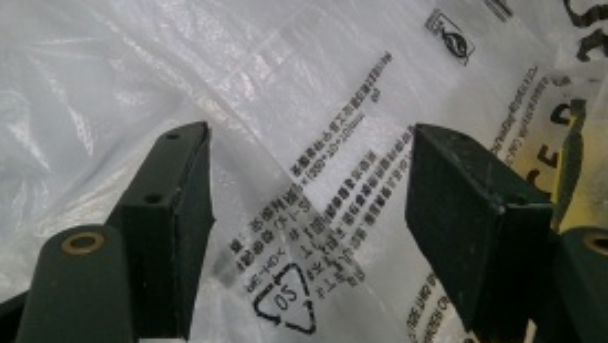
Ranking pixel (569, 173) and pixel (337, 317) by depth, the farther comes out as pixel (569, 173).
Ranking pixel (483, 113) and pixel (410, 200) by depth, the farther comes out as pixel (483, 113).
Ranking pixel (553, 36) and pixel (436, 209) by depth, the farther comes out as pixel (553, 36).
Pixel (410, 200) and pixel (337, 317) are 0.04 m apart.
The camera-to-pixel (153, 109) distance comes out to 0.12 m.
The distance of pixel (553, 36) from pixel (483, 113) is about 0.06 m.
